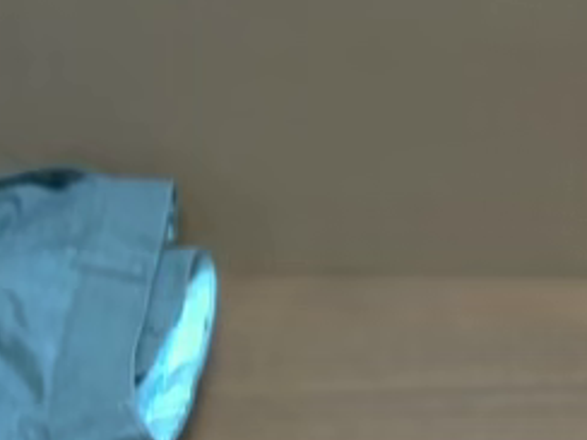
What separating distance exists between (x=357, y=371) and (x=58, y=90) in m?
0.281

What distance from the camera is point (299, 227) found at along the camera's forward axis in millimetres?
629

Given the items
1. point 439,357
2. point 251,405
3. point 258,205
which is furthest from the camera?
point 258,205

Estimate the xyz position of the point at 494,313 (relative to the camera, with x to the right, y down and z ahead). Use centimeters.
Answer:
(15.1, 7.0, 57.5)

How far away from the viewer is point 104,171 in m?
0.614

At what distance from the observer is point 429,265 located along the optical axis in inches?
25.20

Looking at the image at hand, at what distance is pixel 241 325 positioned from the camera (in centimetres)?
56.6

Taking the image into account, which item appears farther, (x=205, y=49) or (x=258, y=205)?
(x=258, y=205)

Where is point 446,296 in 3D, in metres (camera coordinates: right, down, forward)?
(0.119, 0.060, 0.601)

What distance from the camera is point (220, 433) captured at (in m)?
0.457

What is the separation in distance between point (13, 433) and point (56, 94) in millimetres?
293

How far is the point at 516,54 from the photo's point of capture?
0.564 metres

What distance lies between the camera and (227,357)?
530mm

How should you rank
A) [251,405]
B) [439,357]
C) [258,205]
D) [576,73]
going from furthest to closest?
[258,205], [576,73], [439,357], [251,405]

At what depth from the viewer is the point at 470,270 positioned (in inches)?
25.24

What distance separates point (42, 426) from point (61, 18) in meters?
0.303

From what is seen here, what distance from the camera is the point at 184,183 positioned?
61.7cm

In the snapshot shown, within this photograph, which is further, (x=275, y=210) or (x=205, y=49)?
(x=275, y=210)

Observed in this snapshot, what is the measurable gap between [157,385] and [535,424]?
0.719 ft

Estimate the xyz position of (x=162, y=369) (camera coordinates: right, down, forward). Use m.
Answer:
(-0.072, 0.085, 0.462)

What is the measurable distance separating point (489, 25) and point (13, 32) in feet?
1.042

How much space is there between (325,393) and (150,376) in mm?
106
